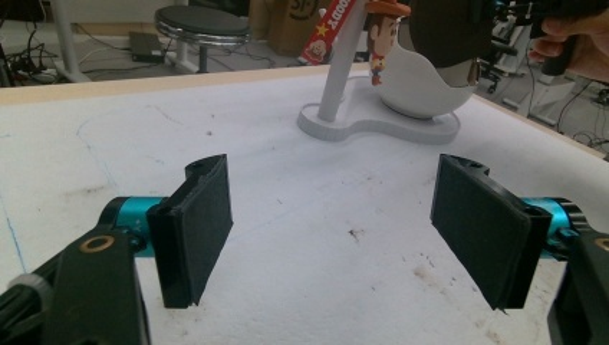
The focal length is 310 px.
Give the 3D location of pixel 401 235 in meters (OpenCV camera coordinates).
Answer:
(0.073, 0.047, 0.236)

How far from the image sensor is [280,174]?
0.861 feet

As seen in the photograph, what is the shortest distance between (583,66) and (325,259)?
1.240 ft

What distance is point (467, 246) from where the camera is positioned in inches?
3.50

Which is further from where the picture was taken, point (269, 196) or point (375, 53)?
point (375, 53)

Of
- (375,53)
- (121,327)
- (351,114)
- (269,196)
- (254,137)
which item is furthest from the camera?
(351,114)

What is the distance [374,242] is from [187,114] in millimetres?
213

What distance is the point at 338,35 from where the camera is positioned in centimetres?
29.5

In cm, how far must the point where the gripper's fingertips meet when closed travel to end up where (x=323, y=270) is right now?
9.6

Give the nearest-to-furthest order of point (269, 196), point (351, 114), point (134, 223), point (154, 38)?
point (134, 223) → point (269, 196) → point (351, 114) → point (154, 38)

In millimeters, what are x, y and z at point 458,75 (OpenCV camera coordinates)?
(187, -118, 377)

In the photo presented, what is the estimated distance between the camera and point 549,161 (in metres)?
0.424

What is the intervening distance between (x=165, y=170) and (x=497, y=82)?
4.172 m

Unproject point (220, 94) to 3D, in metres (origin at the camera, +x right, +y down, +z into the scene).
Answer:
(-0.096, -0.089, 0.356)

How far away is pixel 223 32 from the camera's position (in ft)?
3.285

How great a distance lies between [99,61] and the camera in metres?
1.817

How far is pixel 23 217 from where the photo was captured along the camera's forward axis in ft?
0.577

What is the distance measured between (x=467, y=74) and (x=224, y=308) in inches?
14.87

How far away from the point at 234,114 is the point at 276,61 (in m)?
2.362

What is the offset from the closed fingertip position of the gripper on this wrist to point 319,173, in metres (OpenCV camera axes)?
(0.003, -0.007, 0.163)

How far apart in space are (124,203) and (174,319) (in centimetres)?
9.6

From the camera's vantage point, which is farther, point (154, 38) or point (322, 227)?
point (154, 38)

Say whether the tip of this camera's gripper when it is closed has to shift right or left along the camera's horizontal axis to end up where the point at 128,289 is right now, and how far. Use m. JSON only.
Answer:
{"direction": "left", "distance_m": 0.040}

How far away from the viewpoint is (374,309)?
17.9 cm

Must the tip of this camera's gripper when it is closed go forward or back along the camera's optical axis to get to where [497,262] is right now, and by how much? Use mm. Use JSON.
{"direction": "back", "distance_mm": 37}

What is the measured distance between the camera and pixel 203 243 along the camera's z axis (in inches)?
3.16

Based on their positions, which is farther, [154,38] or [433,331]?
[154,38]
